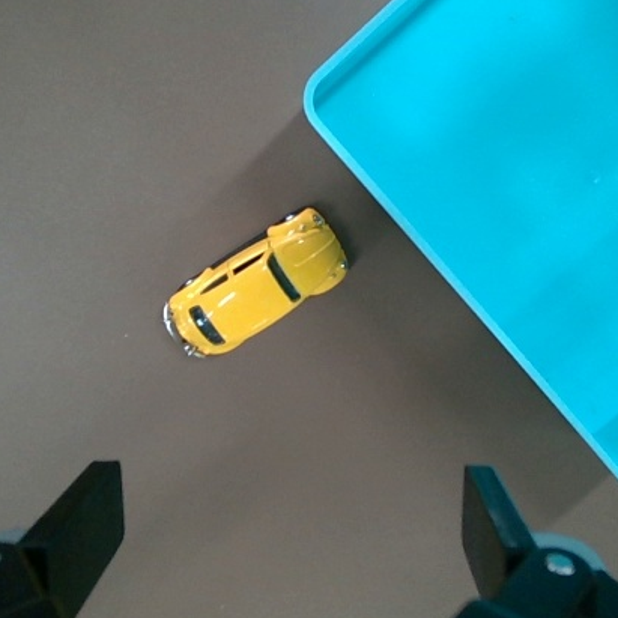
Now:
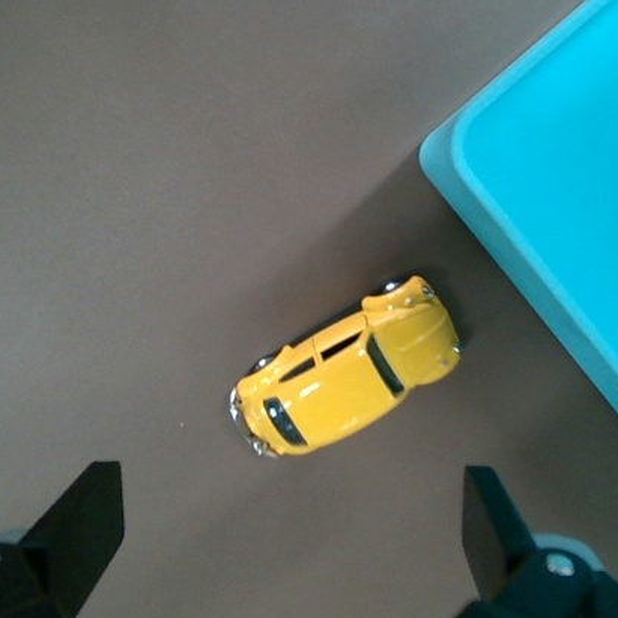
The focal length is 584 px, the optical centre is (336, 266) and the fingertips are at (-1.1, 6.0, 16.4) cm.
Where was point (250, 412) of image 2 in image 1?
[180, 321]
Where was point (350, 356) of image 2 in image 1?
[255, 271]
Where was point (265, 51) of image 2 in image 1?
[178, 26]
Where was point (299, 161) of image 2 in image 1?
[211, 115]
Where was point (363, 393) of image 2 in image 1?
[267, 300]
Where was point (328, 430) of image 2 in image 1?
[241, 330]
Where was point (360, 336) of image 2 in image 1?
[263, 255]
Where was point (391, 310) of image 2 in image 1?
[289, 235]
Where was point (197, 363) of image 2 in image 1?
[136, 285]
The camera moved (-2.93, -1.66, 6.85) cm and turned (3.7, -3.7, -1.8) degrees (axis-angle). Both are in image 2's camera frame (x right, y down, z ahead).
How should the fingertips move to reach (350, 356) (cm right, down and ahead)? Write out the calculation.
In image 1: (255, 271)
Lens distortion: small
With the camera's turn undone = (255, 271) rotated by (-3.7, 3.7, 1.8) degrees = (292, 307)
Shift in x = 292 - 350 = -58 px
Pixels from centre = 292 - 336 = -44 px
Depth = (focal length · move right - pixels from centre · move ahead) / shift = (584 · (-2.93) - (-44) · 6.85) / (-58) = (-1711.12 - (-301.4)) / (-58) = -1409.72 / (-58) = 24.3 cm
Right of the camera = (x - centre x) · depth / focal length = (350 - 336) · 24.3 / 584 = 0.6 cm
Down from the camera = (y - centre y) · depth / focal length = (356 - 266) · 24.3 / 584 = 3.7 cm
From the fingertips = (right, down, depth) - fingertips = (0.6, 3.7, 24.3) - (-1.1, 6.0, 16.4) = (1.7, -2.3, 7.9) cm
Between the fingers? no
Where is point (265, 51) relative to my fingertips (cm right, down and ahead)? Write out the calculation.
In image 1: (178, 26)
Lens distortion: small
With the camera's turn undone = (178, 26) rotated by (-3.7, 3.7, 1.8) degrees = (228, 68)
Shift in x = 228 - 265 = -37 px
Pixels from centre = 228 - 336 = -108 px
Depth = (focal length · move right - pixels from centre · move ahead) / shift = (584 · (-2.93) - (-108) · 6.85) / (-37) = (-1711.12 - (-739.8)) / (-37) = -971.32 / (-37) = 26.3 cm
Right of the camera = (x - centre x) · depth / focal length = (265 - 336) · 26.3 / 584 = -3.2 cm
Down from the camera = (y - centre y) · depth / focal length = (51 - 266) · 26.3 / 584 = -9.7 cm
From the fingertips = (right, down, depth) - fingertips = (-3.2, -9.7, 26.3) - (-1.1, 6.0, 16.4) = (-2.1, -15.7, 9.9) cm
Between the fingers? no
